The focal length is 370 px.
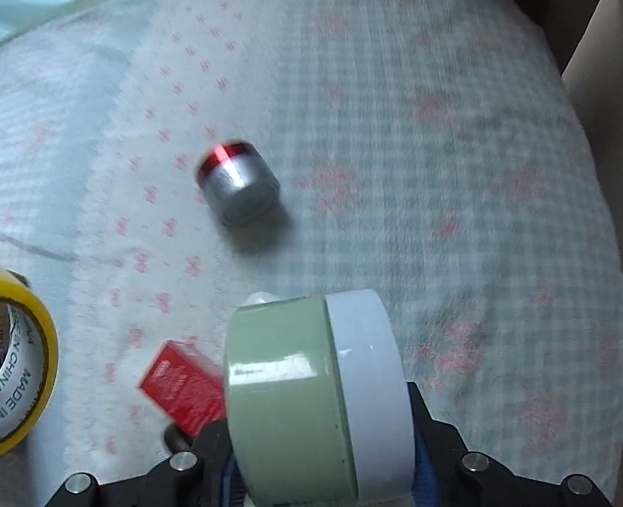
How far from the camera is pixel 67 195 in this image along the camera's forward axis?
298mm

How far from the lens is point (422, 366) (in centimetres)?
23.8

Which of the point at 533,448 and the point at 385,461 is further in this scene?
the point at 533,448

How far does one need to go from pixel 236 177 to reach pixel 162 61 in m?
0.226

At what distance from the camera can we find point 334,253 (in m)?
0.268

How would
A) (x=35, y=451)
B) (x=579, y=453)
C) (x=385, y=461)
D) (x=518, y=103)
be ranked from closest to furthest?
(x=385, y=461), (x=579, y=453), (x=35, y=451), (x=518, y=103)

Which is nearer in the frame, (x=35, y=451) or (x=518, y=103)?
(x=35, y=451)

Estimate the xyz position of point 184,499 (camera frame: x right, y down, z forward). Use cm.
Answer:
(-2.8, 5.1, 6.0)

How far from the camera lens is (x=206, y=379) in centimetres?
21.0

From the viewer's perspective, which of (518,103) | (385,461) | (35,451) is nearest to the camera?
(385,461)

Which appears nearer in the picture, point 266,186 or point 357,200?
point 266,186

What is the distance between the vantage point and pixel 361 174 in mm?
286

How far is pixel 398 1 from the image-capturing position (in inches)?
13.99

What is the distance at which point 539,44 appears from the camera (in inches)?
14.26

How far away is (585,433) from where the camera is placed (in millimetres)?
212

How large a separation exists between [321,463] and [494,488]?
4.0 centimetres

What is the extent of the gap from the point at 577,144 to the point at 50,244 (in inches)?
21.74

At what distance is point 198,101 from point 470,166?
256 mm

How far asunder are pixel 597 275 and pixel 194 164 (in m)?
0.377

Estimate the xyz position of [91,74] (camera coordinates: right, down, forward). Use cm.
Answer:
(-27.0, -23.0, 35.0)

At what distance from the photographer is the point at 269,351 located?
8.4cm

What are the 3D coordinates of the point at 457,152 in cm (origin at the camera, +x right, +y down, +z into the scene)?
(12.5, -9.1, 29.0)

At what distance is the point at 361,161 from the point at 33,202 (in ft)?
1.095
